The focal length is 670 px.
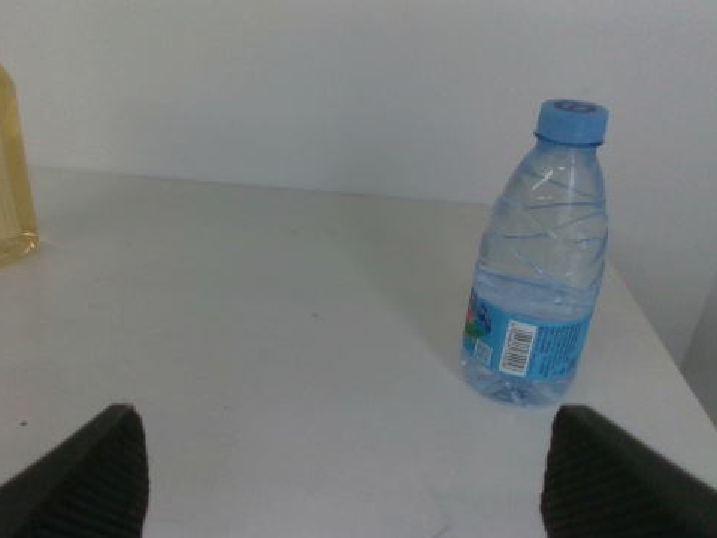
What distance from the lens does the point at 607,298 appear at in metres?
0.522

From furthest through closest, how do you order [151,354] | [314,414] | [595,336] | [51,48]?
[51,48] → [595,336] → [151,354] → [314,414]

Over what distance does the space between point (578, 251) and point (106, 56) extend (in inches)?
17.82

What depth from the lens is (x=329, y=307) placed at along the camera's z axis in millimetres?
469

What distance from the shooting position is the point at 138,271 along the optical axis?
1.592ft

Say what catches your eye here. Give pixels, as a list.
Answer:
- water bottle (535, 256)

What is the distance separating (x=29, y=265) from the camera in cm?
47.5

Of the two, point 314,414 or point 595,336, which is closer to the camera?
point 314,414

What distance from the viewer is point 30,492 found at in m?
0.082

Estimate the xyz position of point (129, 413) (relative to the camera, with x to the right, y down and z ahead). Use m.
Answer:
(-0.037, 0.023, 0.107)

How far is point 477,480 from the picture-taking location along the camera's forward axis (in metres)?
0.341

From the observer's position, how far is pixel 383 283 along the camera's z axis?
509mm

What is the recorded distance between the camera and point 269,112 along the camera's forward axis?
0.621 metres

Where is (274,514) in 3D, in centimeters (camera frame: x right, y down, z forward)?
(-3.9, 11.2, 30.8)

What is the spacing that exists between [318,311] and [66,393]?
0.171 metres

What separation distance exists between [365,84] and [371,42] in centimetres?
3.7

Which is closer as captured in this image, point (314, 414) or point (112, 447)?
point (112, 447)
